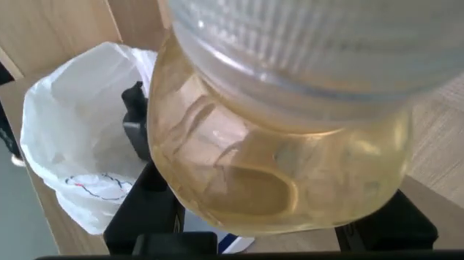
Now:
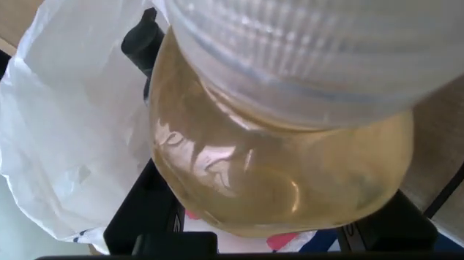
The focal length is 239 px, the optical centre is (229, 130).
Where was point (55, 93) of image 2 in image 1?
[60, 105]
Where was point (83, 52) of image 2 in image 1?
[87, 87]
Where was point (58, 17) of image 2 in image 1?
[82, 66]
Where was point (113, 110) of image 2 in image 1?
[89, 125]
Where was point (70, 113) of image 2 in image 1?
[65, 120]
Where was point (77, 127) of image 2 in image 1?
[67, 129]
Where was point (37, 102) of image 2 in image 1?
[48, 108]
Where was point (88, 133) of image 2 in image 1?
[72, 134]
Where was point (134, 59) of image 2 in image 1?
[127, 105]
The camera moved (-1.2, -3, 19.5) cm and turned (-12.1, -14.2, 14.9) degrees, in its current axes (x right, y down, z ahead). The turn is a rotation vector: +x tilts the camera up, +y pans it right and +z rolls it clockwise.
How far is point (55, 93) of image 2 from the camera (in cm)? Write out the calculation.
Same point in image 1: (60, 105)
Lens distortion: small
Without the rotation = (60, 105) rotated by (12.1, 14.2, -14.9) degrees = (127, 93)
Parallax in x = 127 - 55 = 72 px
Pixels from centre = 127 - 229 = -102 px
Depth = (focal length * move right - pixels from centre * move ahead) / parallax = (239 * (-1.2) - (-102) * 19.5) / 72 = (-286.8 - (-1989)) / 72 = 1702.2 / 72 = 23.6 cm
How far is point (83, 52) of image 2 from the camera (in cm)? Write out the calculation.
Same point in image 1: (87, 87)
Lens distortion: small
Without the rotation = (87, 87) rotated by (12.1, 14.2, -14.9) degrees = (142, 70)
Parallax in x = 142 - 83 = 59 px
Pixels from centre = 142 - 229 = -87 px
Depth = (focal length * move right - pixels from centre * move ahead) / parallax = (239 * (-1.2) - (-87) * 19.5) / 59 = (-286.8 - (-1696.5)) / 59 = 1409.7 / 59 = 23.9 cm
